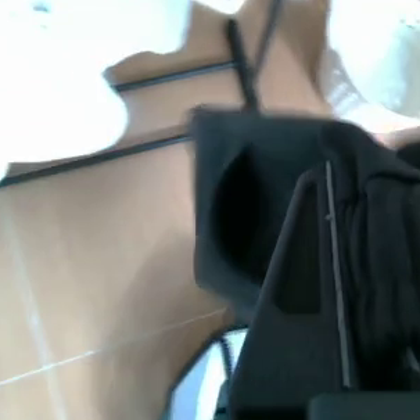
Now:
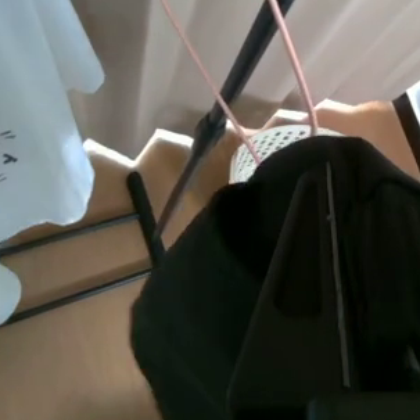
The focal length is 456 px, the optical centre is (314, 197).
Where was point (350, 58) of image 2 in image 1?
out of view
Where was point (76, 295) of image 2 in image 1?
[177, 138]
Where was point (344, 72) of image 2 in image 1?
out of view
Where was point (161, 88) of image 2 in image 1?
out of view
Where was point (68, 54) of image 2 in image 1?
out of view
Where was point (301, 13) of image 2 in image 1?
out of view
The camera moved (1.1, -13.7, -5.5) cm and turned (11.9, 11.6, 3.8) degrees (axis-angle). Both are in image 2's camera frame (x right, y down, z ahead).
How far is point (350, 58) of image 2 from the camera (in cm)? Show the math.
Same point in image 1: out of view, so can't triangulate
Estimated depth ≈ 120.4 cm
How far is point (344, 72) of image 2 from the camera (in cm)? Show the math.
Same point in image 1: out of view, so can't triangulate
Estimated depth ≈ 130.0 cm
